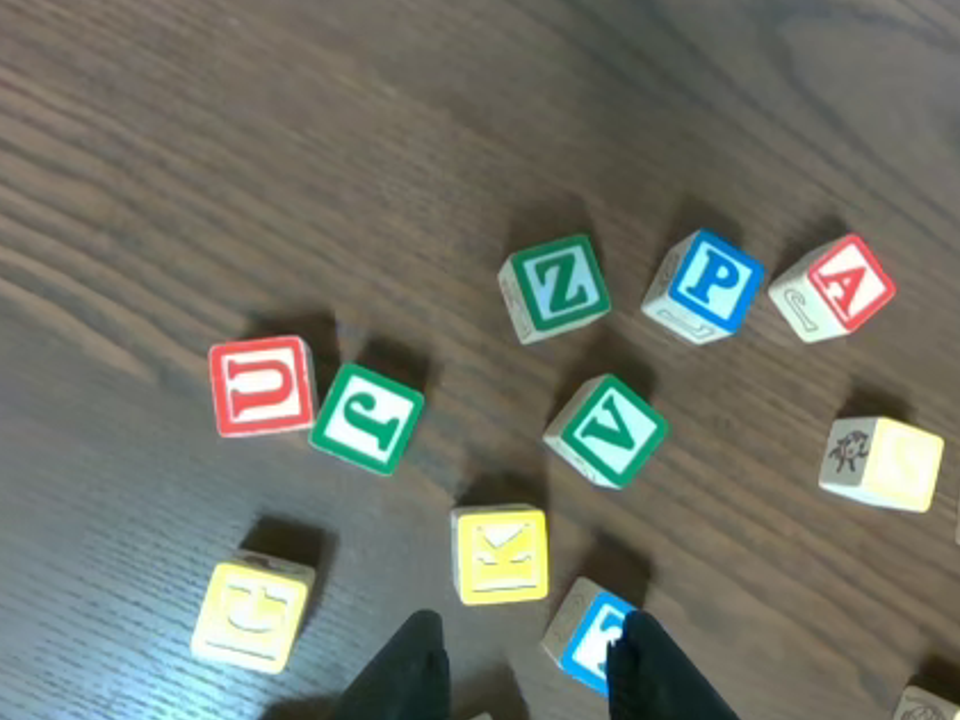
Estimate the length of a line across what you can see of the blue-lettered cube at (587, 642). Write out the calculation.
True size ≈ 3.2 cm
Edge pixels: (569, 676), (613, 594)
Size in pixels = √((613 − 569)² + (676 − 594)²) = 93 px
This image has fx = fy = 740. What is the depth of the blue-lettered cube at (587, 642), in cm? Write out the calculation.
Distance = focal length × true size ÷ size in pixels = 740 × 3.2 ÷ 93 = 25.5 cm
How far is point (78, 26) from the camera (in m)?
0.27
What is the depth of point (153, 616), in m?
0.26
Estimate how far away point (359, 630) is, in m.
0.27
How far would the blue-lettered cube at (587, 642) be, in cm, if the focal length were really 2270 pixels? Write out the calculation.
Distance = focal length × true size ÷ size in pixels = 2270 × 3.2 ÷ 93 = 78.1 cm
